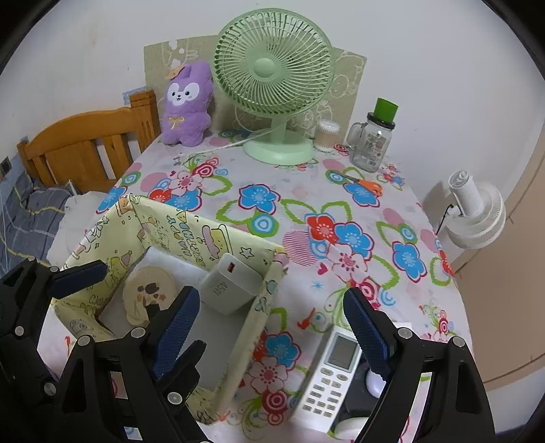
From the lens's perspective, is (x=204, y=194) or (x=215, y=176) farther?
(x=215, y=176)

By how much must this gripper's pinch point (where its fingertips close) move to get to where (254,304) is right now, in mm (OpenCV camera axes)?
(-13, 15, 16)

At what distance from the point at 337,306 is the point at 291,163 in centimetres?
31.2

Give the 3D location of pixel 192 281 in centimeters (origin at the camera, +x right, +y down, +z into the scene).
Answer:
(-9.3, 5.8, 23.4)

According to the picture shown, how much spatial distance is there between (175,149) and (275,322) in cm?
45.3

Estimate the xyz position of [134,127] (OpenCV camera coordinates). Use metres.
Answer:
(-0.402, -0.311, 0.465)

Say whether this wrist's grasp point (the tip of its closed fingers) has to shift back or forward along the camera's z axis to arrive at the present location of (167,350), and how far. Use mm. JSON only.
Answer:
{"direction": "back", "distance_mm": 62}

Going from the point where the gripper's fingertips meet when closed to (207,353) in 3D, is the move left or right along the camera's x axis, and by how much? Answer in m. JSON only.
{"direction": "left", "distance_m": 0.067}

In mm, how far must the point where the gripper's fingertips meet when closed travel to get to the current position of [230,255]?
77

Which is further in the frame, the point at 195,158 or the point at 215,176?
the point at 195,158

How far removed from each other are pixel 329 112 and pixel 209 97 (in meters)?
0.32

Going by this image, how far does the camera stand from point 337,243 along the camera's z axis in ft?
1.01

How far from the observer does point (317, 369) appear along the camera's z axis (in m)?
0.18

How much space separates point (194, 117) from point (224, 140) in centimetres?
10.3

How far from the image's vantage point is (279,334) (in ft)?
0.71

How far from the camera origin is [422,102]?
408mm

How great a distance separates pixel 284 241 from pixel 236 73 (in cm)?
29.0

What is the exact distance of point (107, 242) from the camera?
181 millimetres

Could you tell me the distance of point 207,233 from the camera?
193mm

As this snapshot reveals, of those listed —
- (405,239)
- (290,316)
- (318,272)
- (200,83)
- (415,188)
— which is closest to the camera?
(290,316)

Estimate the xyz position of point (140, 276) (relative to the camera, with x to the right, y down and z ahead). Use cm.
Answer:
(-16.2, 5.3, 22.1)

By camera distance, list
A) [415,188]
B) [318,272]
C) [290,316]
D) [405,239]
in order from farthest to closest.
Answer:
[415,188], [405,239], [318,272], [290,316]

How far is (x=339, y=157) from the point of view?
1.618 feet

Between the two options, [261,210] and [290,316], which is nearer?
[290,316]

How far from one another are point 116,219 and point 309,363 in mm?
268

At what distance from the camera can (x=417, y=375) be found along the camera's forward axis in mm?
44

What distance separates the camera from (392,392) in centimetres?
4.1
